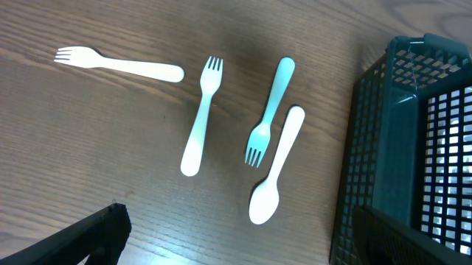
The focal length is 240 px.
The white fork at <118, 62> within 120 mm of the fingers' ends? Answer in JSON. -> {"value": false}
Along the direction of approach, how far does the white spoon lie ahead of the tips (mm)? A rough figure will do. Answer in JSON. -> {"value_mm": 187}
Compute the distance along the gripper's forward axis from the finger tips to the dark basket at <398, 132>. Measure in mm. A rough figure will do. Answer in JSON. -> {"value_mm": 232}
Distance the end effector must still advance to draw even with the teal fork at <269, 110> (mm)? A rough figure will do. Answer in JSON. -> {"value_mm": 227}
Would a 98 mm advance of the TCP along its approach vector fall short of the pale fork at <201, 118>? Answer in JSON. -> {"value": true}
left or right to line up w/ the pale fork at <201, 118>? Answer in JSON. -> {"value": "left"}
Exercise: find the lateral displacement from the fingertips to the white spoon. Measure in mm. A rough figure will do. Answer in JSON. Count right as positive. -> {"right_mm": 50}
